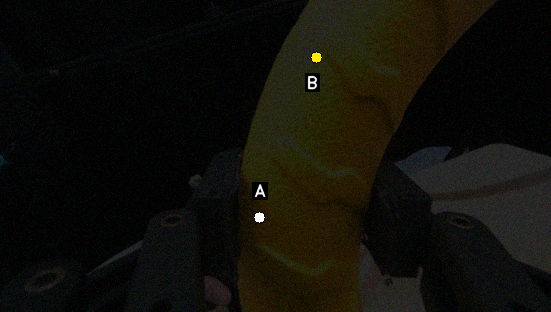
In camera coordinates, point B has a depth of 0.070 m.
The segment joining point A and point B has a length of 0.046 m.
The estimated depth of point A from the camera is 0.081 m.
